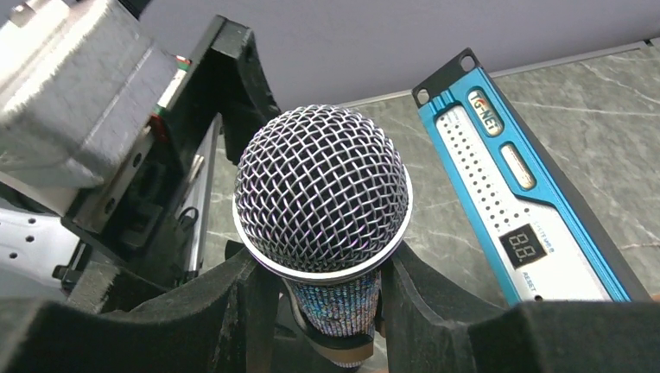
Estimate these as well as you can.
The z-distance from the camera to pixel 563,138 is 47.3 cm.
The z-distance from the camera to pixel 652,66 is 49.3 cm.
The z-distance from the camera to pixel 445,76 is 22.3 cm.
The z-distance from the camera to pixel 485,104 is 19.5 cm.
The z-distance from the camera to pixel 443,299 is 7.8 cm.
